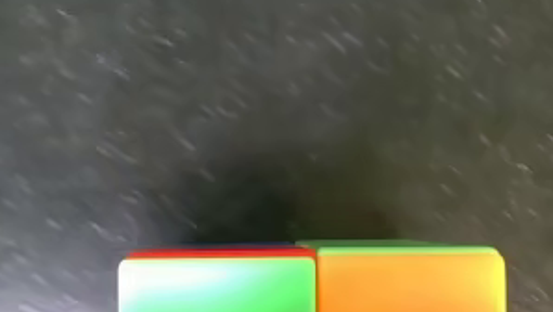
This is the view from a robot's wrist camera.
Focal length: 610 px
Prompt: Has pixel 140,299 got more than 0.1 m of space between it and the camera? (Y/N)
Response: N

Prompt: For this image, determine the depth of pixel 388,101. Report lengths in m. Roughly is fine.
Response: 0.12 m

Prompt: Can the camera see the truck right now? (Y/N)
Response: N

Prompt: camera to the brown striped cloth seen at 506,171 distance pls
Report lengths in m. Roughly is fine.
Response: I don't see the brown striped cloth anywhere in the frame.

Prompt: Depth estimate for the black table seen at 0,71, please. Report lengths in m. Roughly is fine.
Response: 0.12 m

